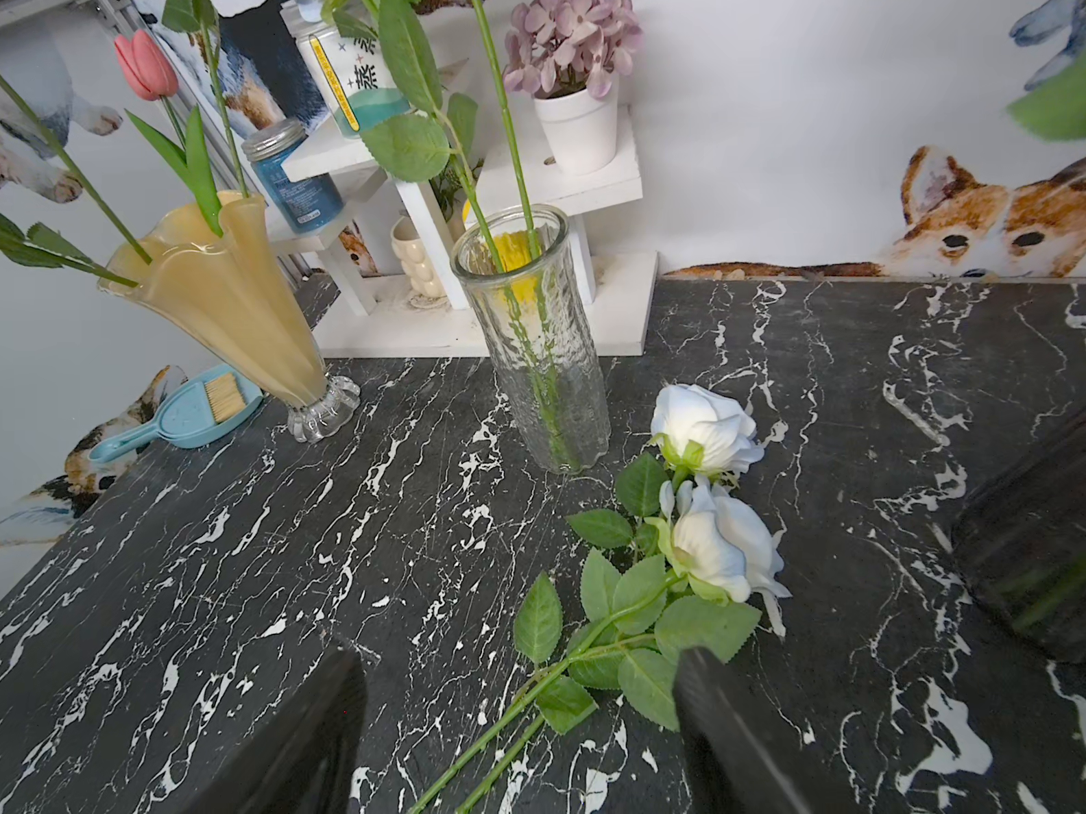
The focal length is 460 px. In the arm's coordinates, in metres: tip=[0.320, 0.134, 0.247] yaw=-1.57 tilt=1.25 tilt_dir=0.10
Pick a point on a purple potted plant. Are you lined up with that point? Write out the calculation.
Purple potted plant: at (574, 35)
Going straight down, the gripper lands at: (641, 810)
Gap right in the image ≈ 0.045 m (as if seen from straight overhead; perspective puts the point's pixel left of the landing spot)
Gap up in the image ≈ 0.357 m
Image right, in the arm's axes = (cos(yaw), sin(yaw)) = (cos(-1.57), sin(-1.57)) = (0.001, -1.000)
Image up, in the arm's axes = (-sin(yaw), cos(yaw)) = (1.000, 0.001)
Move = gap right × image right + gap up × image up = 0.045 × (0.001, -1.000) + 0.357 × (1.000, 0.001) = (0.357, -0.045) m
Goal = tip + move = (0.320, 0.134) + (0.357, -0.045) = (0.677, 0.089) m
Distance to move = √(0.357² + (-0.045)²) = 0.360 m
Lined up (within 0.02 m)? 0.360 ≥ 0.02, so no
